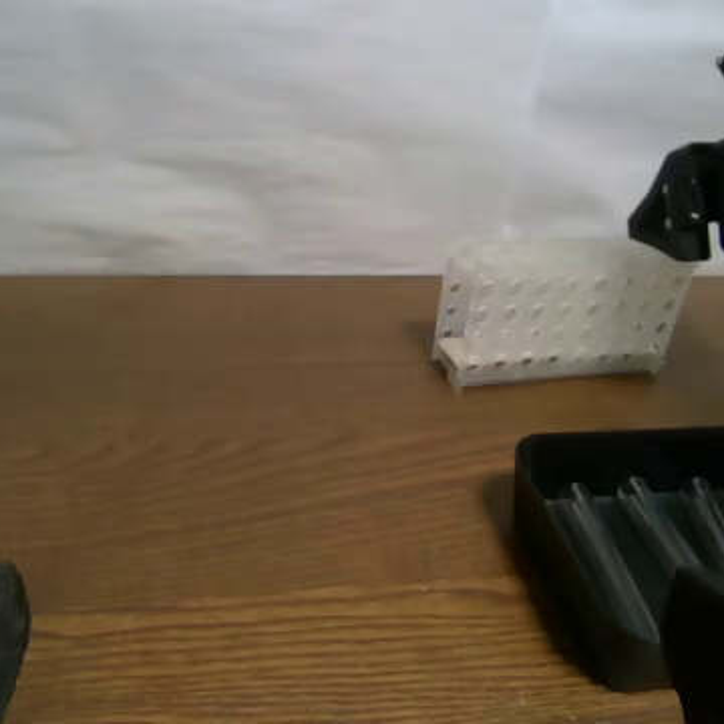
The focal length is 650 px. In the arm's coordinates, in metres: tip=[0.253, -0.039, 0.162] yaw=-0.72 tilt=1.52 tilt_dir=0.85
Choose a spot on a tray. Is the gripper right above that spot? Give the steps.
Tray: at (556, 544)
Where the gripper would land: below the image
Error right in the image ≈ 0.105 m
Error up in the image ≈ 0.164 m
Image right, in the arm's axes = (cos(yaw), sin(yaw)) = (cos(-0.72), sin(-0.72)) = (0.752, -0.659)
Image up, in the arm's axes = (-sin(yaw), cos(yaw)) = (0.659, 0.752)
Move = error right × image right + error up × image up = 0.105 × (0.752, -0.659) + 0.164 × (0.659, 0.752) = (0.187, 0.054) m
Goal = tip + move = (0.253, -0.039) + (0.187, 0.054) = (0.440, 0.015) m
Distance to move = √(0.187² + 0.054²) = 0.195 m
Lined up (within 0.02 m)? 0.195 ≥ 0.02, so no
